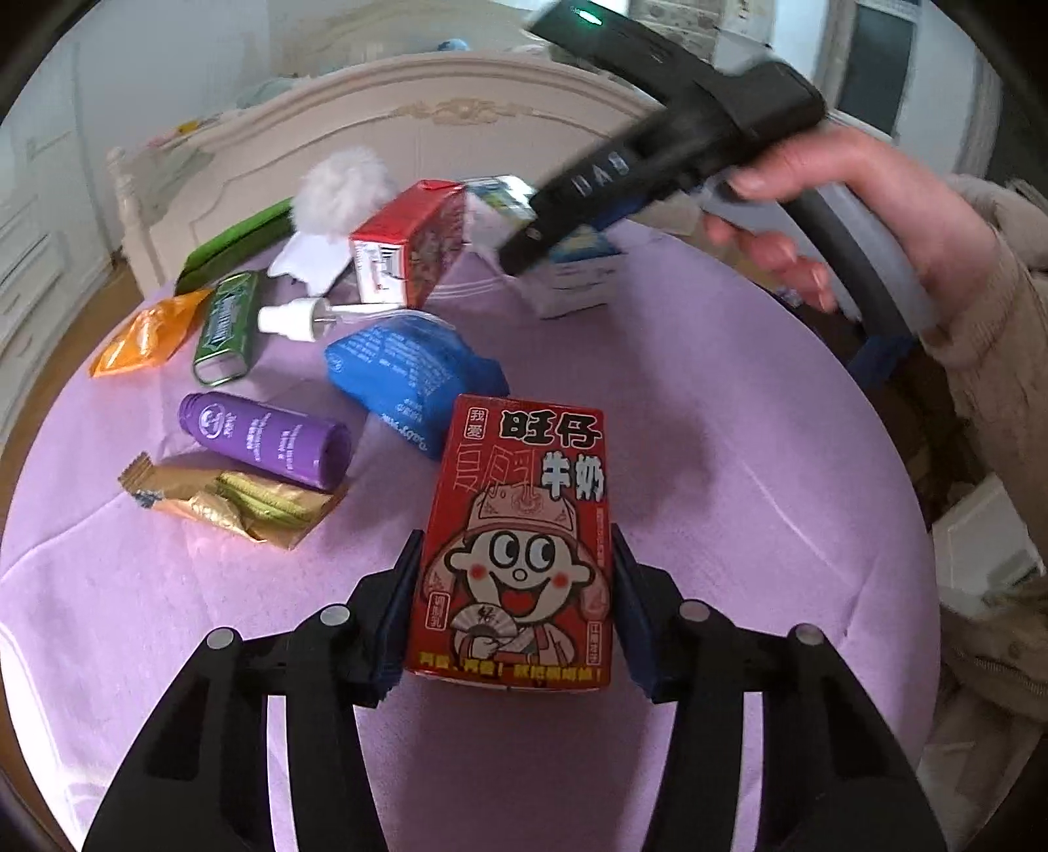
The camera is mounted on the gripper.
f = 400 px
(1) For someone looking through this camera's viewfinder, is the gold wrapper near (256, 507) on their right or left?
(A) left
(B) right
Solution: A
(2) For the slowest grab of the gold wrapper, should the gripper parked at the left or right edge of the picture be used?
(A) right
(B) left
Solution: A
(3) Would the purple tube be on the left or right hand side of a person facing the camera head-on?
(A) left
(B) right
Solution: B
